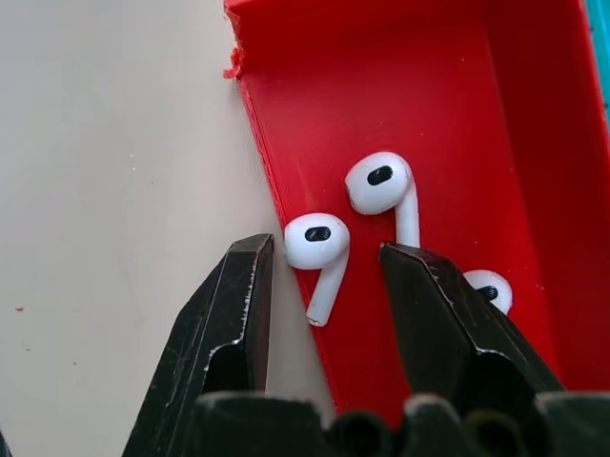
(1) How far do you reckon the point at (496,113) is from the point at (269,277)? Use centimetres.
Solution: roughly 8 centimeters
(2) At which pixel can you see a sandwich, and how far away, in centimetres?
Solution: I can't answer that: there isn't a sandwich in the photo.
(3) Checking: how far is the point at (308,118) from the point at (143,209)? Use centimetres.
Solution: approx 5 centimeters
